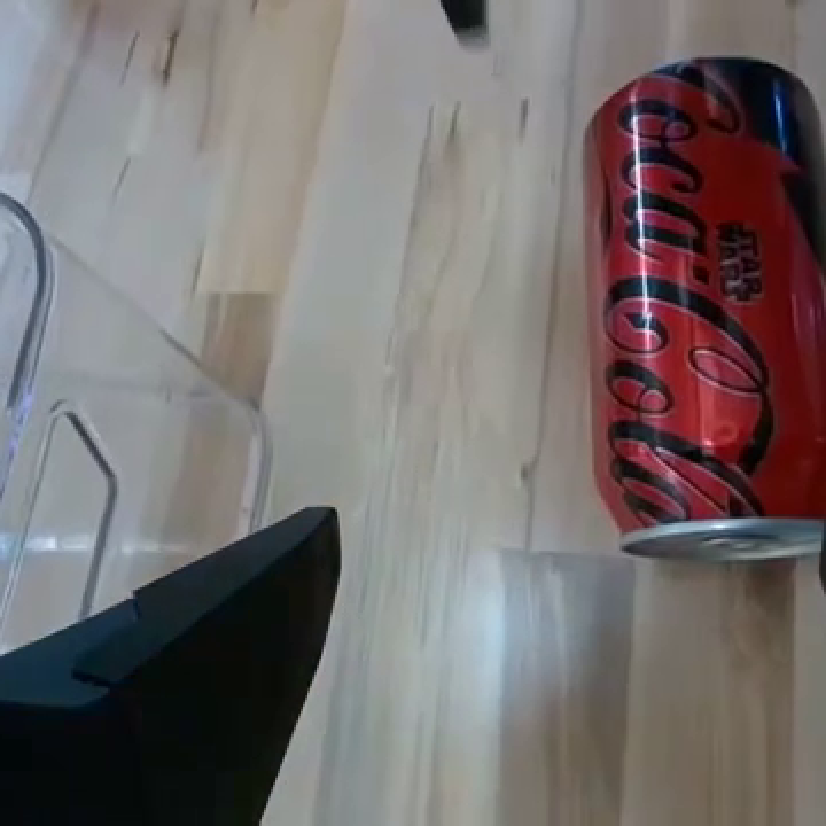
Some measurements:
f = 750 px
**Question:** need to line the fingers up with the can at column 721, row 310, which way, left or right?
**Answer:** Right

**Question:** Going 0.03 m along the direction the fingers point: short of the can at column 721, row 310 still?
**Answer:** Yes

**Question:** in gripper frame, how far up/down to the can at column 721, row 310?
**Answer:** 0.022 m up

